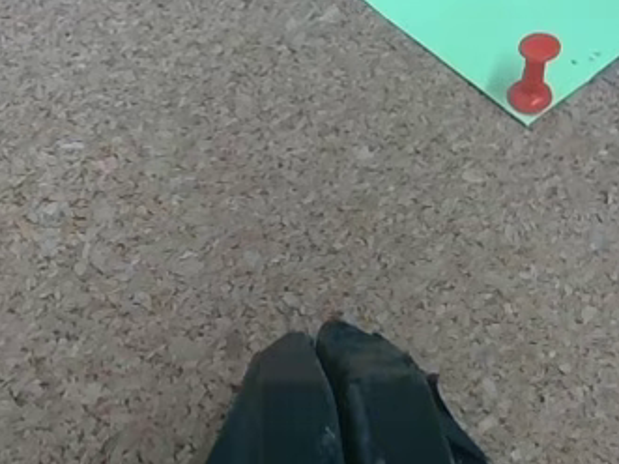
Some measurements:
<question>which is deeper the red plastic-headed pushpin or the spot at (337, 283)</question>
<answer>the red plastic-headed pushpin</answer>
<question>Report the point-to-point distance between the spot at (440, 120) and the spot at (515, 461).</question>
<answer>6.3 cm</answer>
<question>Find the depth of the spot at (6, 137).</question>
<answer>12.2 cm</answer>
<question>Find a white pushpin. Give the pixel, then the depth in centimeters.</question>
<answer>white pushpin not found</answer>
